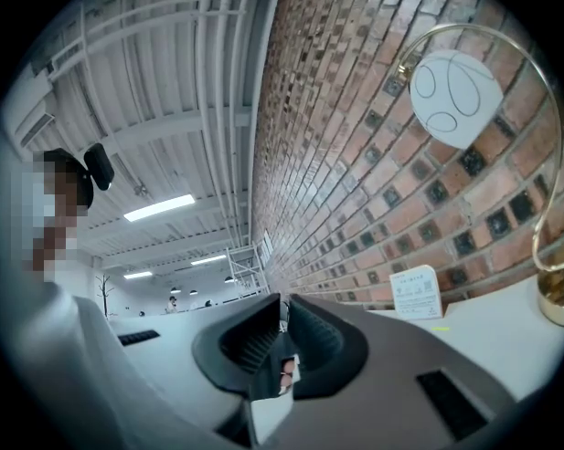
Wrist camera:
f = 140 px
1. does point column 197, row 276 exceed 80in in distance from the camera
yes
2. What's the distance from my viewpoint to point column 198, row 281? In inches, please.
166.8in
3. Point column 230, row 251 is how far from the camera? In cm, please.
284.5cm
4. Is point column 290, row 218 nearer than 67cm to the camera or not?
no
